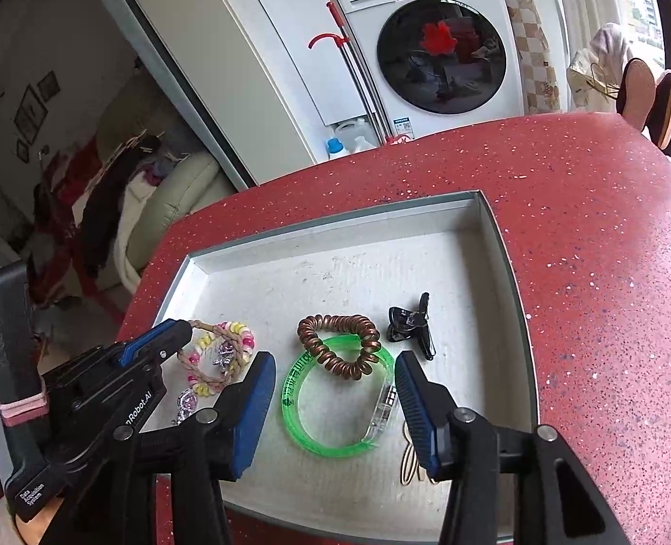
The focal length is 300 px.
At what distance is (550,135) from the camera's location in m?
0.248

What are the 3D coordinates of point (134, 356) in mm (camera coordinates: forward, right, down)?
(161, -136, 55)

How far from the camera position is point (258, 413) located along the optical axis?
89 mm

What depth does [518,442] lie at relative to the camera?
63 mm

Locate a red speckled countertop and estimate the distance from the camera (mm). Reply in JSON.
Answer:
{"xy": [581, 255], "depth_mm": 160}

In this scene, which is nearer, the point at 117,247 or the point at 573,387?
the point at 573,387

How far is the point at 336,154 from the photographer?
3.706ft

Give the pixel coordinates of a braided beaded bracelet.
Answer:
[219,355]

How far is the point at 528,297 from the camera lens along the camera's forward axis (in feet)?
0.534

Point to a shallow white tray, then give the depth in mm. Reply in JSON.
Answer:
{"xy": [341, 264], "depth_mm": 241}

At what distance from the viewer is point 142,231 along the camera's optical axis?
83.3 cm

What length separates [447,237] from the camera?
8.53 inches

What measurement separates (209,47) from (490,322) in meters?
0.999

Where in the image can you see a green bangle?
(298, 431)

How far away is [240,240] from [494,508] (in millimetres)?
267

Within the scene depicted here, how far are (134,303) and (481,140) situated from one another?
1.684ft

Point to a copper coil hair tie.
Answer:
(336, 341)

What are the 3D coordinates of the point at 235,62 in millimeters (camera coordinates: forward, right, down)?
(697, -302, -647)

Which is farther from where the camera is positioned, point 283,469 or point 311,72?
point 311,72

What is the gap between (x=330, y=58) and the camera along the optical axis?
923mm

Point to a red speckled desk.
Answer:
[605,264]

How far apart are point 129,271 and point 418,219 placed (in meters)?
1.059

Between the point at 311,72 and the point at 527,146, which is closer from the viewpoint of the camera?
the point at 527,146
